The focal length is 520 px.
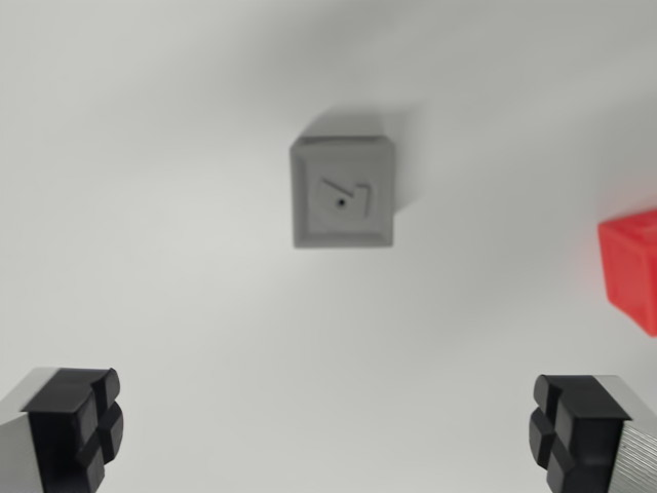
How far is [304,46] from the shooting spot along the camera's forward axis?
0.978 feet

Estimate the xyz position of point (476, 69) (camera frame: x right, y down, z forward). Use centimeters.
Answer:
(8.1, -10.3, 30.0)

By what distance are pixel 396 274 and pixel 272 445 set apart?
0.159 m

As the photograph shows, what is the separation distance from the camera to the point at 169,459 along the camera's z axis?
387 mm

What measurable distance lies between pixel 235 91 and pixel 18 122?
0.133 metres

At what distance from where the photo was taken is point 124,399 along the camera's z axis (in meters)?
0.371

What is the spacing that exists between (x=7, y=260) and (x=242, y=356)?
0.541ft

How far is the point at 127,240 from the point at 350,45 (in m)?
0.184

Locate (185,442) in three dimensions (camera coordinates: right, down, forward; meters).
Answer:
(-0.110, 0.142, 0.382)

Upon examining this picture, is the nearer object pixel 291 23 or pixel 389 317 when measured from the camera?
pixel 291 23

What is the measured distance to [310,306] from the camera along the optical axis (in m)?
0.348

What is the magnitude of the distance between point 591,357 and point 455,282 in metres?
0.110

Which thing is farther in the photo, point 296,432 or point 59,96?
point 296,432

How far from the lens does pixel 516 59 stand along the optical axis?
29.8cm

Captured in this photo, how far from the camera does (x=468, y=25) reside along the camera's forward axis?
293 mm

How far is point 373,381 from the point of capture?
364 mm

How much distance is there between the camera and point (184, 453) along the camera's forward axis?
38.5 centimetres

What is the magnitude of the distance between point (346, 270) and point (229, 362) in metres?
0.106

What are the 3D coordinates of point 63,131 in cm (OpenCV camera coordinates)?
(-16.5, -7.0, 31.6)

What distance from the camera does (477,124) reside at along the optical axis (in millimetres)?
310

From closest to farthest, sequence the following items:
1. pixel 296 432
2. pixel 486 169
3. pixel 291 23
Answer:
1. pixel 291 23
2. pixel 486 169
3. pixel 296 432

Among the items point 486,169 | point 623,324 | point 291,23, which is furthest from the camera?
point 623,324

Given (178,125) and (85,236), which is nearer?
(178,125)
